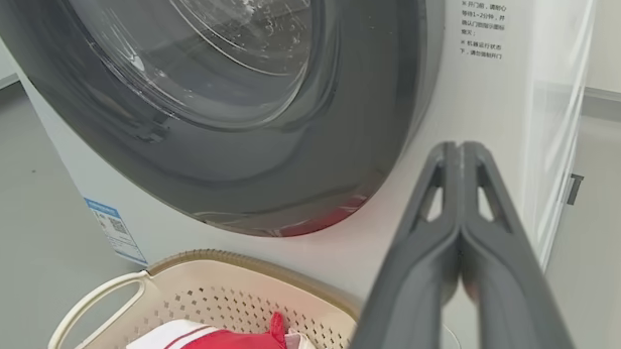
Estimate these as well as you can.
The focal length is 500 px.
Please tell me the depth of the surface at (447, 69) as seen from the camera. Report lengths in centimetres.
33.5 cm

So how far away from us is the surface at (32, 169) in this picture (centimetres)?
114.8 cm

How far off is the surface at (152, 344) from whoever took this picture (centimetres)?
52.9 cm

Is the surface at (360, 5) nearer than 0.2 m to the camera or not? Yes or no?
No

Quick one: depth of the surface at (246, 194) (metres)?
0.479 m

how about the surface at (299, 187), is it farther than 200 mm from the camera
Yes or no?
Yes

